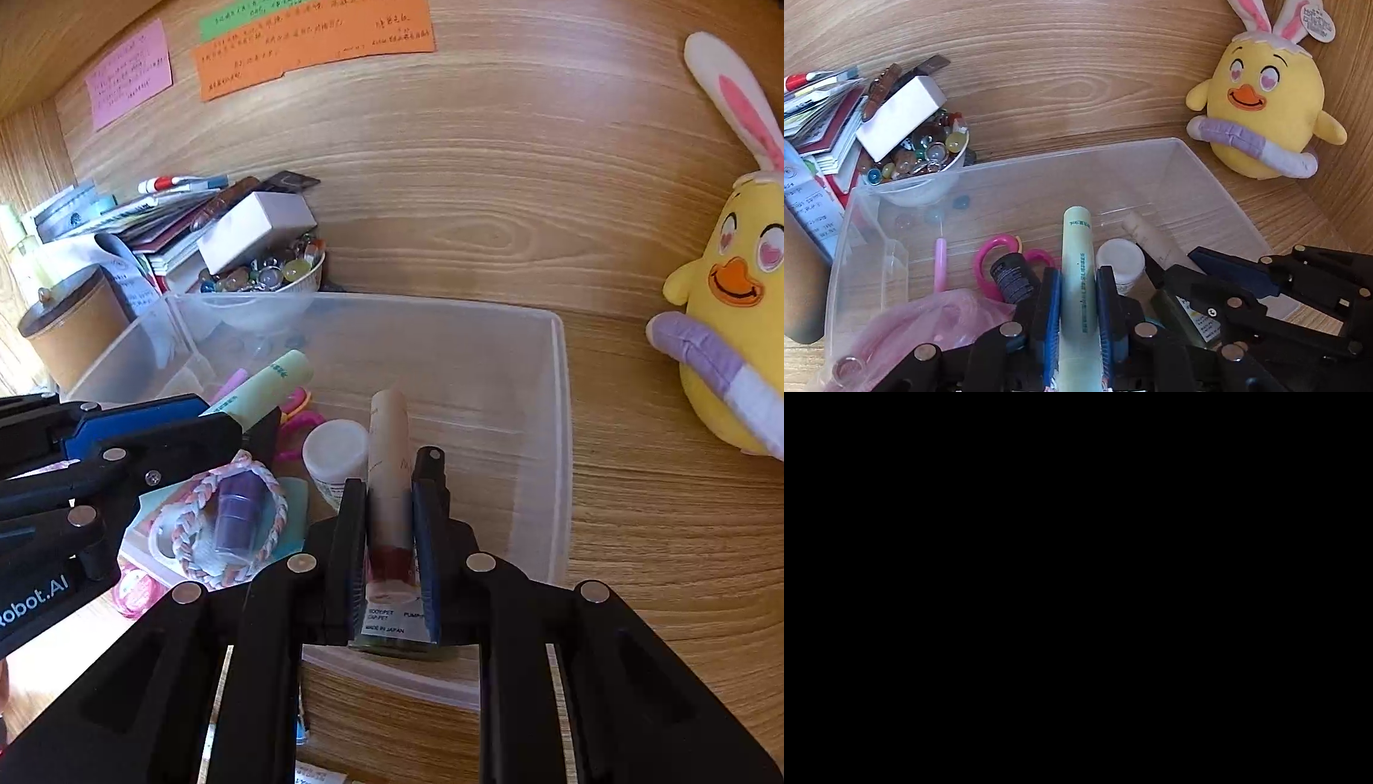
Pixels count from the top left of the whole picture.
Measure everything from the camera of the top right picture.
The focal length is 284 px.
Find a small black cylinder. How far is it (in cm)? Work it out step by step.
Location: (1011, 278)
Endpoints: (997, 289), (1033, 270)
Size in pixels = sqrt((1033 - 997)^2 + (289 - 270)^2) = 41 px
Actual size: about 2.5 cm
Distance from the camera = focal length * actual size / size in pixels = 284 * 2.5 / 41 = 17.3 cm
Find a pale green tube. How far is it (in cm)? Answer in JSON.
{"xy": [1077, 275], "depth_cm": 12.4}
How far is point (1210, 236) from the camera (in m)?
0.198
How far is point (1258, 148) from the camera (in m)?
0.233
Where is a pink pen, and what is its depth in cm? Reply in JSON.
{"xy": [940, 262], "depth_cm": 19.5}
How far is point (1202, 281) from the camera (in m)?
0.126
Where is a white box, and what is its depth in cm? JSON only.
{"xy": [900, 117], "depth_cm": 18.0}
